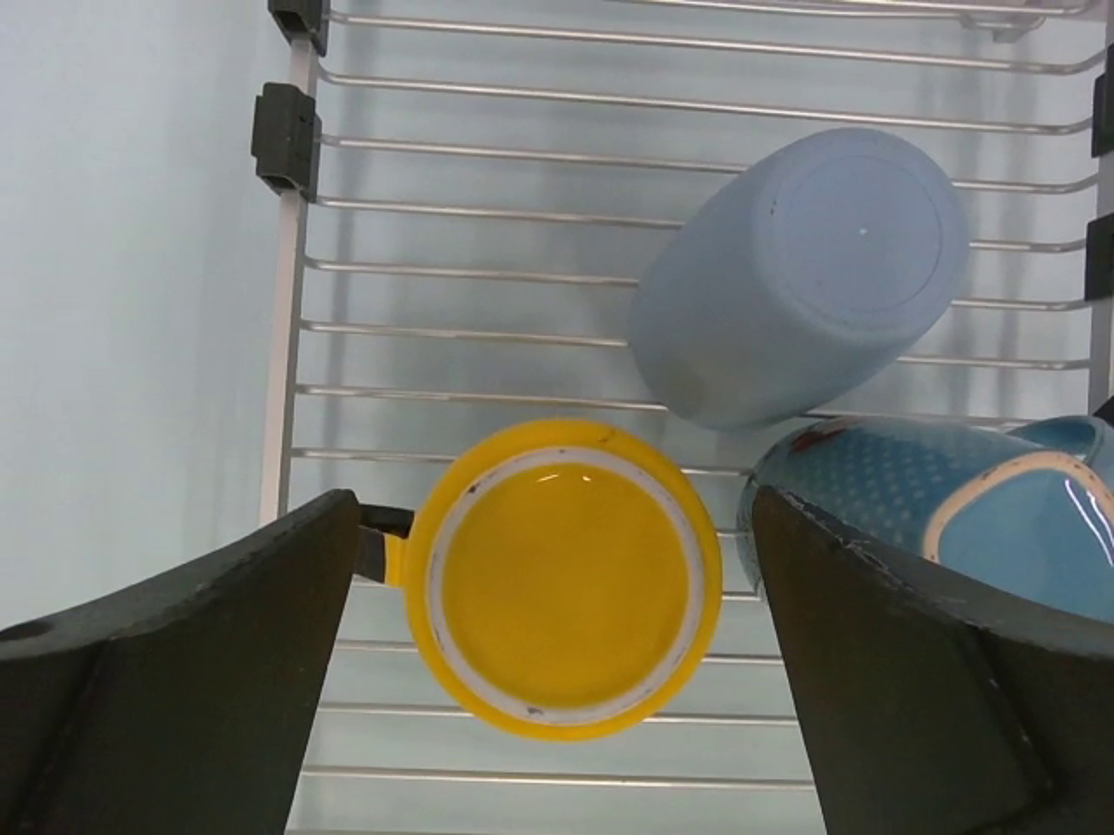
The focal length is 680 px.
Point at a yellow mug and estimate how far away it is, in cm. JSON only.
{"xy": [559, 573], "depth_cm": 17.5}
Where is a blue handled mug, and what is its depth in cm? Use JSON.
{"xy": [1012, 508], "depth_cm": 15.6}
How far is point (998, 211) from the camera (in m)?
0.307
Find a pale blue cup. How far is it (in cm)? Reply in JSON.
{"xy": [825, 256], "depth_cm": 15.5}
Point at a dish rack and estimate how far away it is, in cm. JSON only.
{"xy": [519, 152], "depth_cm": 29.9}
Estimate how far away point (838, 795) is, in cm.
10.4
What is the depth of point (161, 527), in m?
0.295
